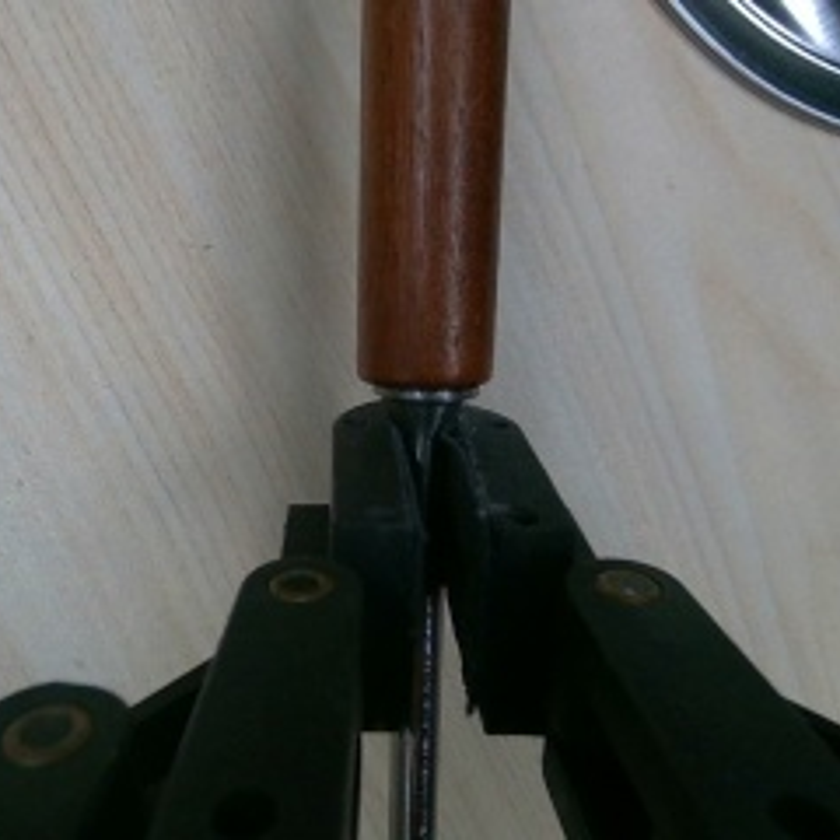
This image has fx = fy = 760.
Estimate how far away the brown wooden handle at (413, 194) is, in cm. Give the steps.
Actual size: about 1.5 cm
Edges: (363, 194), (500, 196)
Apparent size = sqrt((500 - 363)^2 + (196 - 194)^2) = 137 px
Depth = focal length * actual size / apparent size = 760 * 1.5 / 137 = 8.3 cm
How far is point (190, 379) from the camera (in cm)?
12.3
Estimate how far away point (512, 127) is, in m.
0.128
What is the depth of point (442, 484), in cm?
9.1
